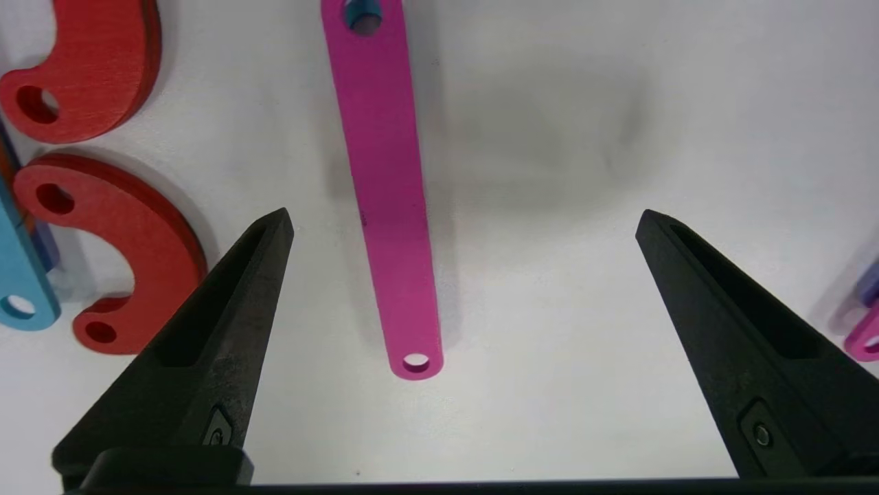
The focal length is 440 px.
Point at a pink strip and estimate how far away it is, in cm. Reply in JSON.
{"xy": [384, 192], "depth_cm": 12.8}
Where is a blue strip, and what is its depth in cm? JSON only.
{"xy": [20, 275], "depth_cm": 13.5}
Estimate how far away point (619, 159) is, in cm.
13.7
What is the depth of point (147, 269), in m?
0.140
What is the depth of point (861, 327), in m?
0.163
